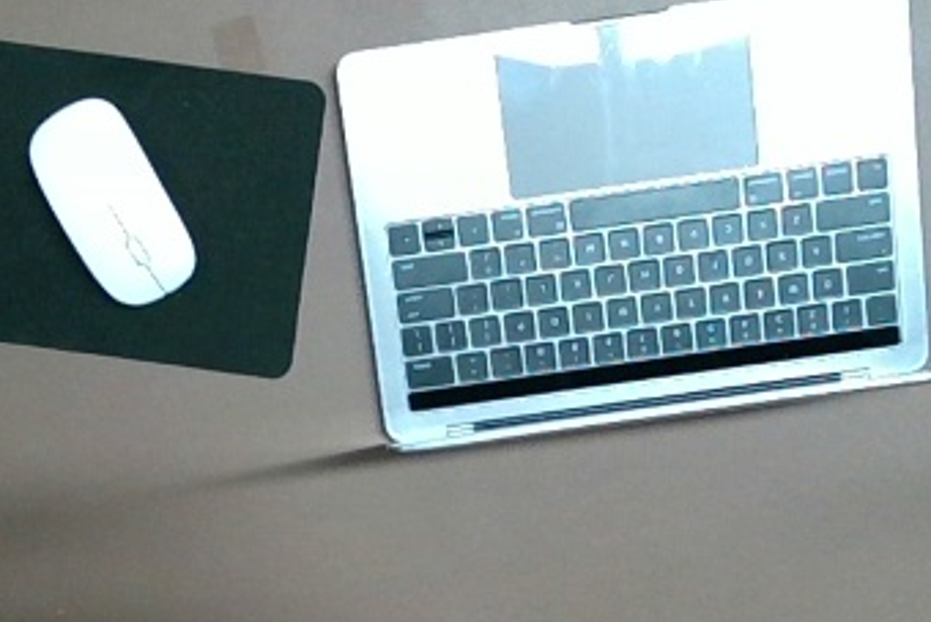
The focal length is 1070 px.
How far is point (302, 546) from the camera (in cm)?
60.7
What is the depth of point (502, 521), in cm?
60.3
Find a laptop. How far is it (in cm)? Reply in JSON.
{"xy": [647, 217], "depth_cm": 57.1}
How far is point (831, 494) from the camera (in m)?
0.597
